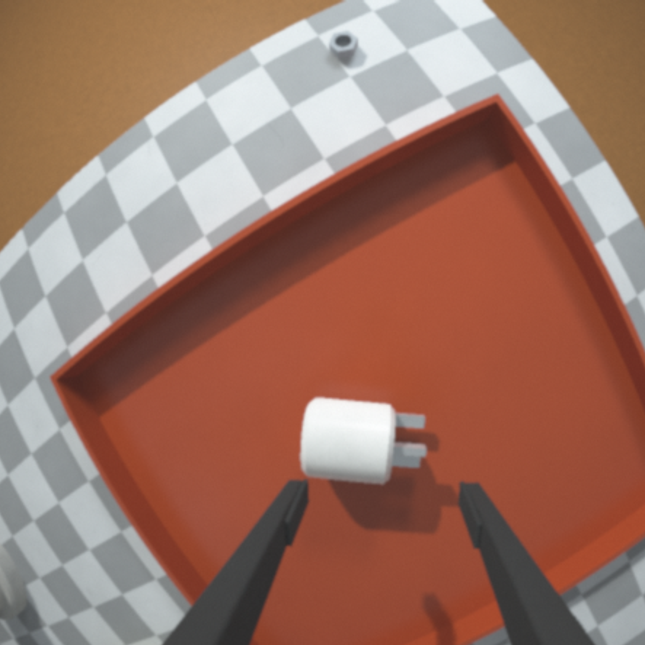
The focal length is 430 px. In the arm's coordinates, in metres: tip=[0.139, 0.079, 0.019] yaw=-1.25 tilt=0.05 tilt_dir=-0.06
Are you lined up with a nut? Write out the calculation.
Nut: at (344, 50)
Where the gripper would land: (382, 460)
Error right in the image ≈ -0.026 m
Error up in the image ≈ 0.232 m
Image right, in the arm's axes = (cos(yaw), sin(yaw)) = (cos(-1.25), sin(-1.25)) = (0.315, -0.949)
Image up, in the arm's axes = (-sin(yaw), cos(yaw)) = (0.949, 0.315)
Move = error right * image right + error up * image up = -0.026 * (0.315, -0.949) + 0.232 * (0.949, 0.315) = (0.212, 0.098) m
Goal = tip + move = (0.139, 0.079) + (0.212, 0.098) = (0.351, 0.177) m
Length of the move = sqrt(0.212^2 + 0.098^2) = 0.234 m
Lined up (within 0.02 m)? 0.234 >= 0.02, so no
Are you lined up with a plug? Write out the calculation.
Plug: at (355, 440)
Where the gripper would land: (382, 460)
Error right in the image ≈ -0.013 m
Error up in the image ≈ 0.009 m
Image right, in the arm's axes = (cos(yaw), sin(yaw)) = (cos(-1.25), sin(-1.25)) = (0.315, -0.949)
Image up, in the arm's axes = (-sin(yaw), cos(yaw)) = (0.949, 0.315)
Move = error right * image right + error up * image up = -0.013 * (0.315, -0.949) + 0.009 * (0.949, 0.315) = (0.004, 0.015) m
Goal = tip + move = (0.139, 0.079) + (0.004, 0.015) = (0.143, 0.094) m
Length of the move = sqrt(0.004^2 + 0.015^2) = 0.016 m
Lined up (within 0.02 m)? 0.016 < 0.02, so yes
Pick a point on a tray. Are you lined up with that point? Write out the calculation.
Tray: at (412, 323)
Where the gripper would land: (382, 460)
Error right in the image ≈ 0.016 m
Error up in the image ≈ 0.064 m
Image right, in the arm's axes = (cos(yaw), sin(yaw)) = (cos(-1.25), sin(-1.25)) = (0.315, -0.949)
Image up, in the arm's axes = (-sin(yaw), cos(yaw)) = (0.949, 0.315)
Move = error right * image right + error up * image up = 0.016 * (0.315, -0.949) + 0.064 * (0.949, 0.315) = (0.066, 0.005) m
Goal = tip + move = (0.139, 0.079) + (0.066, 0.005) = (0.205, 0.084) m
Length of the move = sqrt(0.066^2 + 0.005^2) = 0.066 m
Lined up (within 0.02 m)? 0.066 >= 0.02, so no
